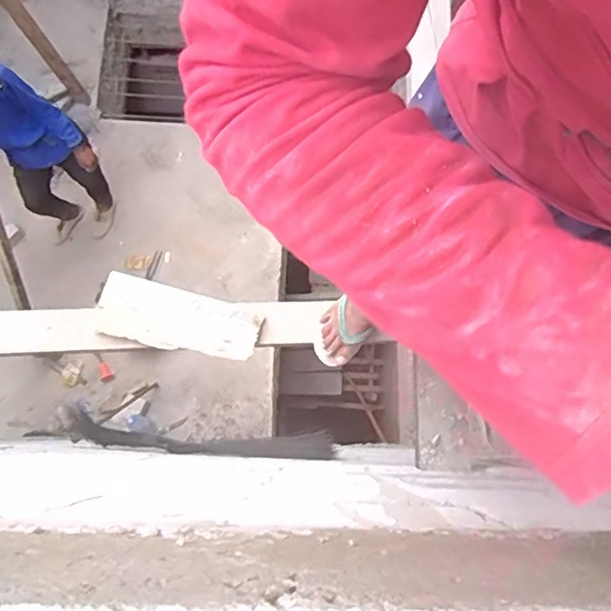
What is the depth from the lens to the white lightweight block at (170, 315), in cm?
123.9
